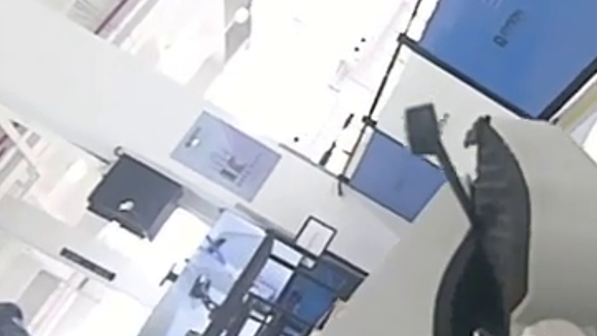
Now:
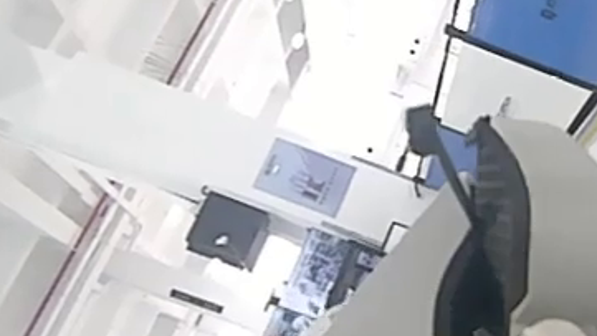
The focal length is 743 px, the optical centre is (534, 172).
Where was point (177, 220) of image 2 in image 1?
[80, 177]
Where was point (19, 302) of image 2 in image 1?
out of view
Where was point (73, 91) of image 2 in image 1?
out of view
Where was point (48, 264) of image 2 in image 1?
out of view
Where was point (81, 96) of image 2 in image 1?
out of view
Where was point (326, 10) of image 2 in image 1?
out of view
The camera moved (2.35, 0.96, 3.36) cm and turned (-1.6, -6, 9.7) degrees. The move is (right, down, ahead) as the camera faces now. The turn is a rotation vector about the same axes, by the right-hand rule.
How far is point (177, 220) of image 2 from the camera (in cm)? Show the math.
Same point in image 1: (80, 177)
Lens distortion: too large to triangulate
Depth by eye ≈ 507.3 cm
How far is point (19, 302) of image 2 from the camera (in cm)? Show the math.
Same point in image 1: out of view, so can't triangulate
Depth by eye ≈ 468.3 cm
